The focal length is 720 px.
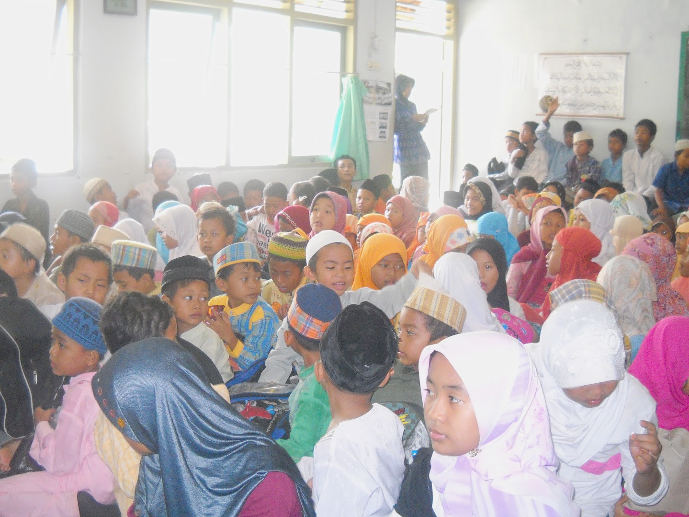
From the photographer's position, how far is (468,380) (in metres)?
1.38

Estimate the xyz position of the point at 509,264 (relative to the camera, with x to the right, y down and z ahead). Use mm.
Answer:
(1044, 39, 4564)

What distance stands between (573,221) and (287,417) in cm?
322

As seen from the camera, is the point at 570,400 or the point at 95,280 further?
the point at 95,280

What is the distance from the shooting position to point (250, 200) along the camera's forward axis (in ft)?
20.6

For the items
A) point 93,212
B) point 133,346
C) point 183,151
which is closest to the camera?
point 133,346

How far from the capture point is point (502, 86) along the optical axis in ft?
29.9

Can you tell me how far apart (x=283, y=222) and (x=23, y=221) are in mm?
1767

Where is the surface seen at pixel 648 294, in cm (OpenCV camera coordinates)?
(136, 16, 323)

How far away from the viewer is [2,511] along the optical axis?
7.24ft

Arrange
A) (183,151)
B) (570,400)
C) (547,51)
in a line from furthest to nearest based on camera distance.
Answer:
(547,51) → (183,151) → (570,400)

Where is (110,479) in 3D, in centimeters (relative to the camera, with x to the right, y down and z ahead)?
(-71, 67, 216)

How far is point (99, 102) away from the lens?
6147 mm

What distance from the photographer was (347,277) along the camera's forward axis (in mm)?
3184

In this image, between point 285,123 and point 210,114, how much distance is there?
896 mm

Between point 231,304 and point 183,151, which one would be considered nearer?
point 231,304

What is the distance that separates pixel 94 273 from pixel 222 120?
175 inches

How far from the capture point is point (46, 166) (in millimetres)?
5992

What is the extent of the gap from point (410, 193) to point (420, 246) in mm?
1495

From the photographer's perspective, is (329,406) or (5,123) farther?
(5,123)

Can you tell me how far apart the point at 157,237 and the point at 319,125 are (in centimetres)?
414

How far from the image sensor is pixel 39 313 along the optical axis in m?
2.66

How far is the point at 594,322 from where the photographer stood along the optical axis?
1.88 m
